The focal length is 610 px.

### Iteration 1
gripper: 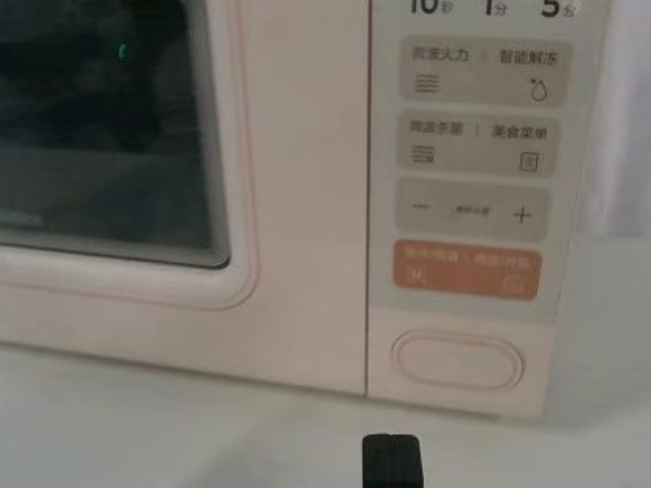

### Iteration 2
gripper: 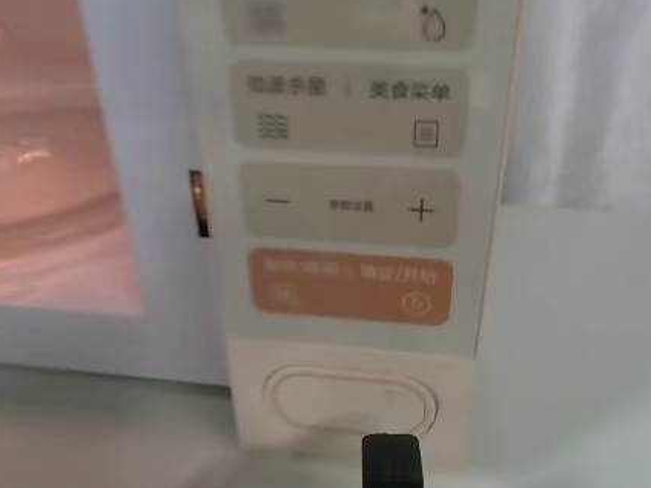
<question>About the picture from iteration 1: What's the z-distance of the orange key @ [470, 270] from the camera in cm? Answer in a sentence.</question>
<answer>The orange key @ [470, 270] lies at roughly 24.1 cm from the camera.</answer>
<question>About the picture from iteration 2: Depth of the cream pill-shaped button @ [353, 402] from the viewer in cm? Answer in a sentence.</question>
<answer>The cream pill-shaped button @ [353, 402] appears at a camera distance of 19.9 cm.</answer>
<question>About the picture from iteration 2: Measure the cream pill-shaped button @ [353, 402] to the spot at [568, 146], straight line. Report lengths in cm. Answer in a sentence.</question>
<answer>The vector from the cream pill-shaped button @ [353, 402] to the spot at [568, 146] has a length of 31.7 cm.</answer>
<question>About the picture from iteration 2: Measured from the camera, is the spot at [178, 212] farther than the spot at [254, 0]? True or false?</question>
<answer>True</answer>
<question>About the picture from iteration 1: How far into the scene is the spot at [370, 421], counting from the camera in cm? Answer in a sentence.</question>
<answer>The estimated depth of the spot at [370, 421] from the camera is 28.9 cm.</answer>
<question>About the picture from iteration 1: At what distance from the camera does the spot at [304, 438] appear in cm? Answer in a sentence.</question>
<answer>The spot at [304, 438] lies at roughly 28.0 cm from the camera.</answer>
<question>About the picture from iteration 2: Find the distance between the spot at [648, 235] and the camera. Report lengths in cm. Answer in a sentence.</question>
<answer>The distance from the camera to the spot at [648, 235] is 37.0 cm.</answer>
